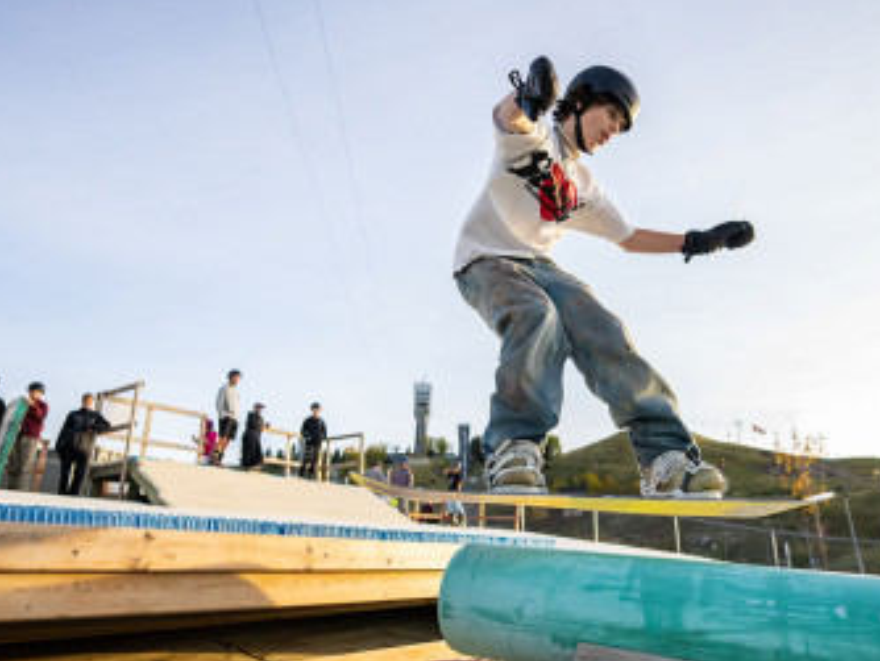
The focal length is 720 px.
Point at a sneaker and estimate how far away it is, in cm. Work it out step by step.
Pixel: (683, 477)
Edges: (644, 475), (725, 480)
Size in pixels = sqrt((725 - 644)**2 + (480 - 475)**2) = 81 px
True size ~ 36.5 cm
Depth = focal length * true size / size in pixels = 720 * 36.5 / 81 = 324.4 cm
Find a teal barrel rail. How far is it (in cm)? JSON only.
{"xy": [804, 630], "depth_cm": 180.4}
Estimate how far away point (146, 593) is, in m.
2.115
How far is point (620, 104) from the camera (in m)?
3.552
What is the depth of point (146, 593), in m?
2.115
